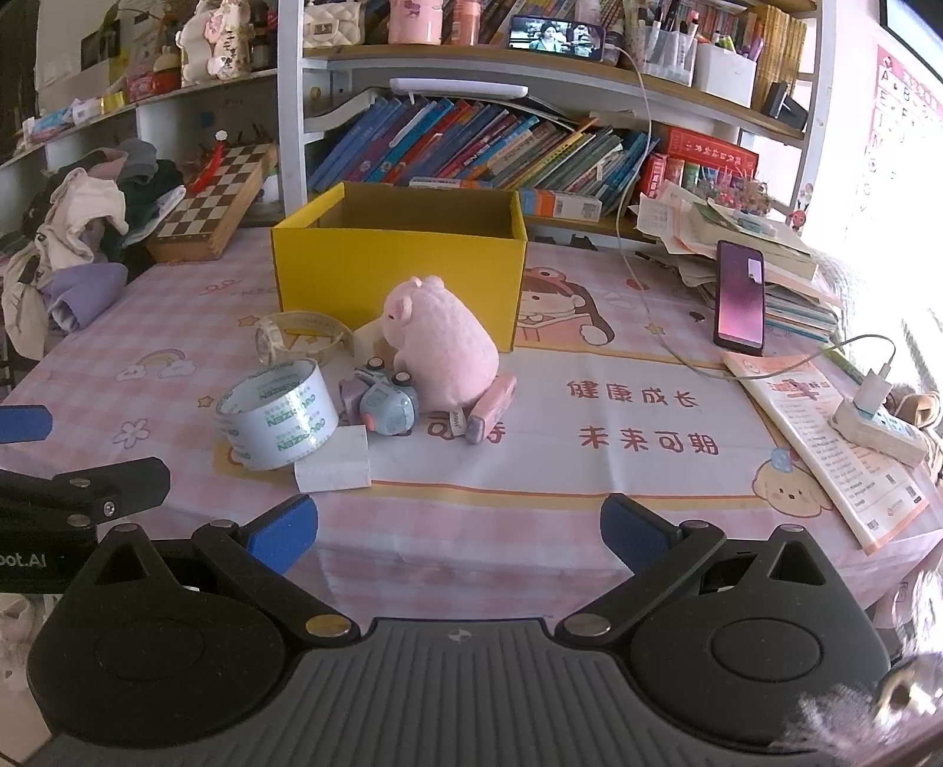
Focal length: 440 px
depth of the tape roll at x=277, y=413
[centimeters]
around 26 centimeters

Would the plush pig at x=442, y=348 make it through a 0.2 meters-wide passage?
yes

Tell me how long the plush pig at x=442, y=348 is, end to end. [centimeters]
around 11 centimeters

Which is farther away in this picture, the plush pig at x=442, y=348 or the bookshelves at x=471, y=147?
the bookshelves

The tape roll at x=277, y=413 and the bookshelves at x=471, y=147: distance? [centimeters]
around 65 centimeters

